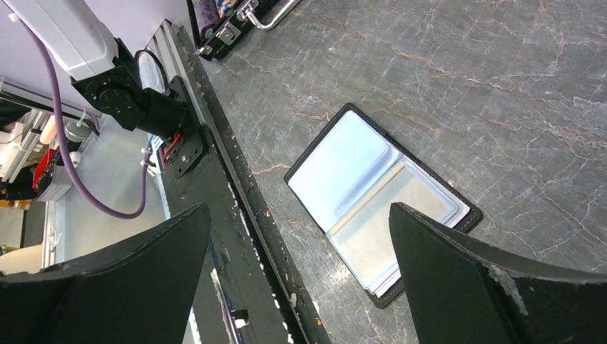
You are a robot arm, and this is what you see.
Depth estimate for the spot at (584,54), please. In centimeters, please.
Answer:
20.2 cm
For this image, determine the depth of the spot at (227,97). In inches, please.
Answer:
17.3 in
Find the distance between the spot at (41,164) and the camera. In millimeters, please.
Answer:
827 mm
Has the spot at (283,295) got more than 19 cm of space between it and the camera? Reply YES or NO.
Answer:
YES
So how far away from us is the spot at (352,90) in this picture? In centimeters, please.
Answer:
30.8 cm
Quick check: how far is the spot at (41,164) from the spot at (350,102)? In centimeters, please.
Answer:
91.5 cm
